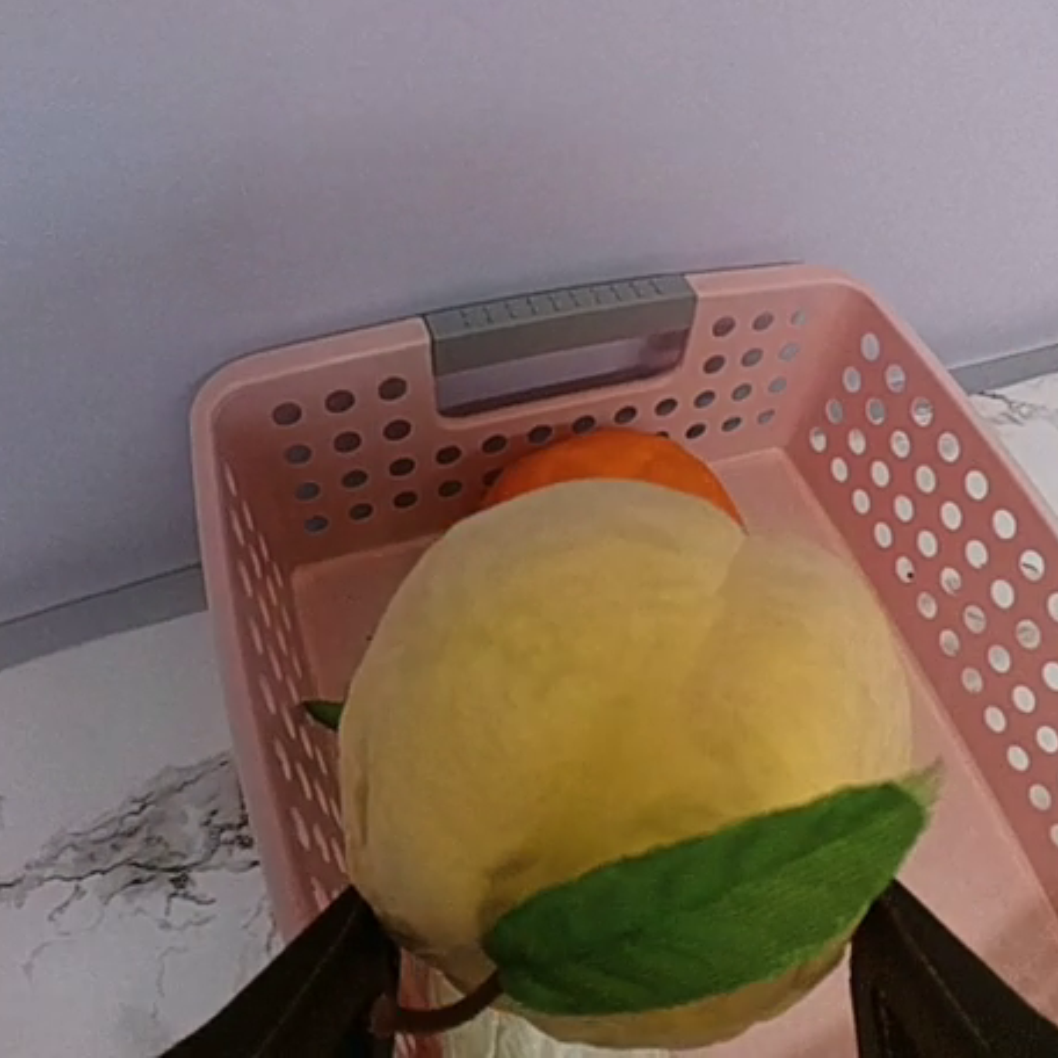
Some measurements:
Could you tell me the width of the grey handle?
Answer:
about 1.8cm
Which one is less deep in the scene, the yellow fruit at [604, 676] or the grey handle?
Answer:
the yellow fruit
